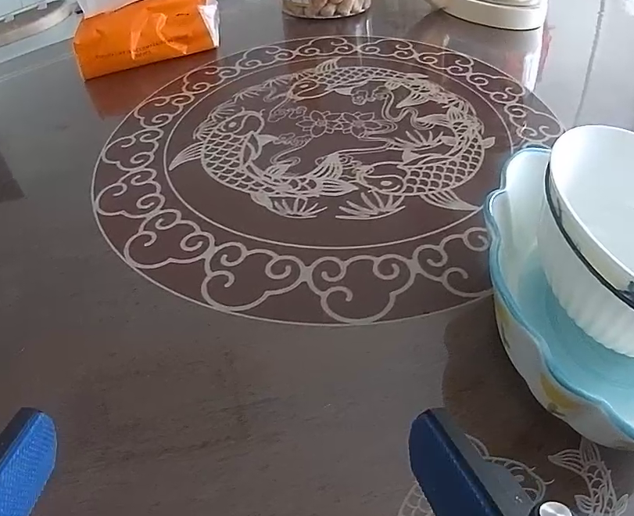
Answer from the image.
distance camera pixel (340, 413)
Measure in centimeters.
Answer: 20.6 cm
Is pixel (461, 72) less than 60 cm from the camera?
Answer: yes
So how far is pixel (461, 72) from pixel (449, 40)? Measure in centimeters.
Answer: 7.3 cm
